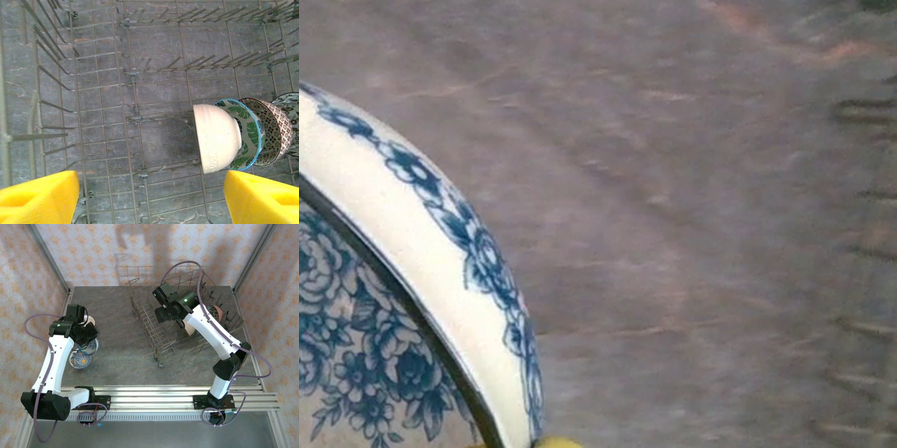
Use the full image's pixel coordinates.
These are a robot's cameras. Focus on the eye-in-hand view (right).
Query: For this image, determine the depth of the spot at (883,310). In cm, please. Return JSON.
Result: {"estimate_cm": 42.7}
Query: Distance, the tabletop seen at (692,91) to the spot at (638,38) in cm? Return JSON.
Result: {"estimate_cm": 4.1}
Query: how far is it the spot at (490,175) to the spot at (605,158)
In cm, please. Return JSON.
Result: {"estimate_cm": 6.0}
Query: I need the actual distance from the spot at (654,7) to the spot at (588,199), not the on-screen one. In cm, please. Return JSON.
Result: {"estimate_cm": 10.0}
Query: How far is the spot at (766,165) to the spot at (883,310) in cm? Return JSON.
Result: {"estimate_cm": 13.6}
Query: Distance of the tabletop seen at (692,91) from the lens in cm? Return JSON.
Result: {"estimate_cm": 34.1}
Query: Work out how far the spot at (766,165) is from the camera's viewpoint. In cm, please. Return JSON.
Result: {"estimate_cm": 36.9}
Query: Tell me how far into the scene the spot at (490,175) sits, measured from the camera. In cm, please. Return JSON.
Result: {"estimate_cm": 29.5}
